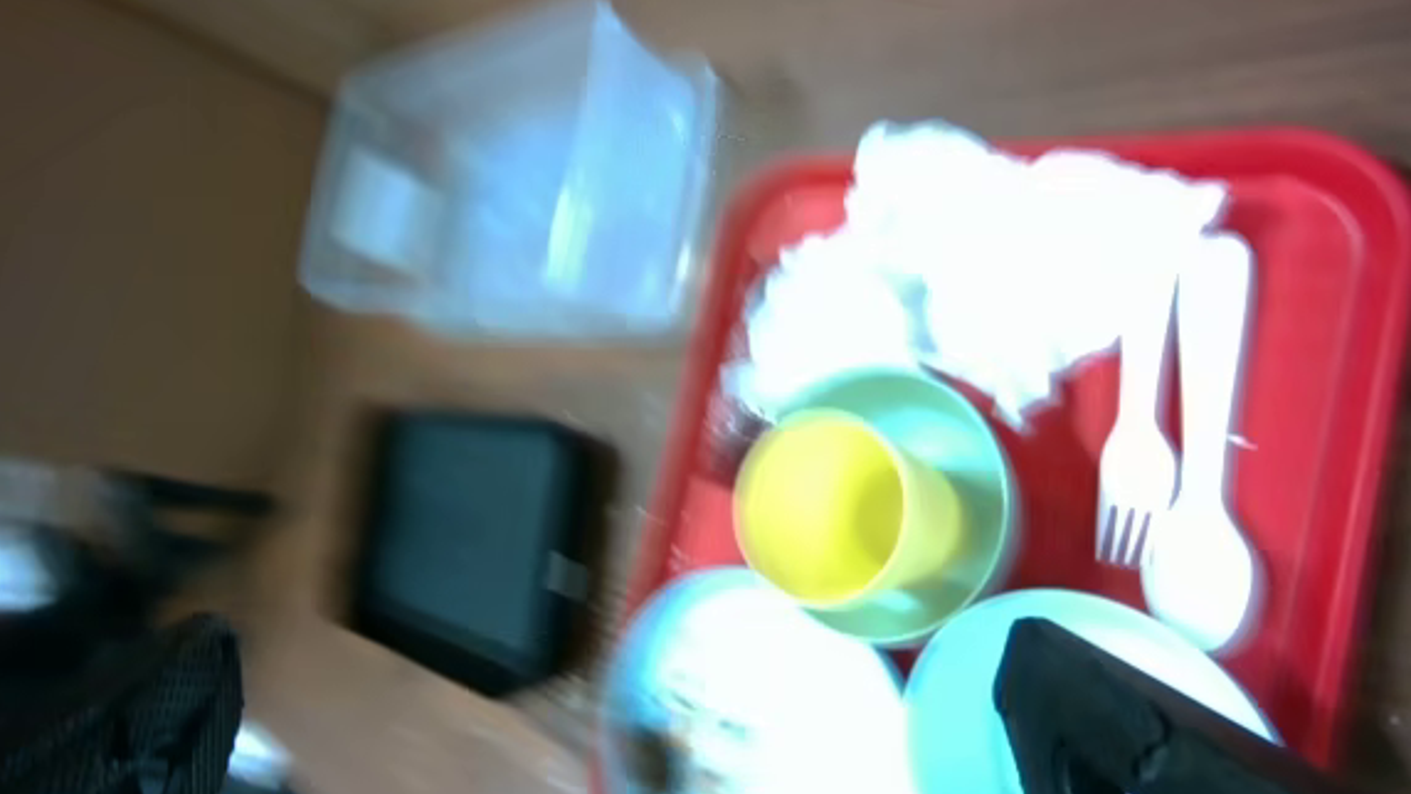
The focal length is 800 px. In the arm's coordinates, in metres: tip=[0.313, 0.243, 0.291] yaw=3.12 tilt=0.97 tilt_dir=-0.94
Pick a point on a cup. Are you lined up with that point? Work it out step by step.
Cup: pixel (849, 509)
Going straight down, the gripper lands at: (1104, 617)
Error right in the image ≈ -0.085 m
Error up in the image ≈ 0.041 m
Image right, in the arm's axes = (cos(yaw), sin(yaw)) = (cos(3.12), sin(3.12)) = (-1.000, 0.022)
Image up, in the arm's axes = (-sin(yaw), cos(yaw)) = (-0.022, -1.000)
Move = error right × image right + error up × image up = -0.085 × (-1.000, 0.022) + 0.041 × (-0.022, -1.000) = (0.084, -0.043) m
New position = tip + move = (0.313, 0.243) + (0.084, -0.043) = (0.397, 0.200) m
Distance to move = √(0.084² + (-0.043)²) = 0.094 m
Lined up (within 0.02 m)? 0.094 ≥ 0.02, so no
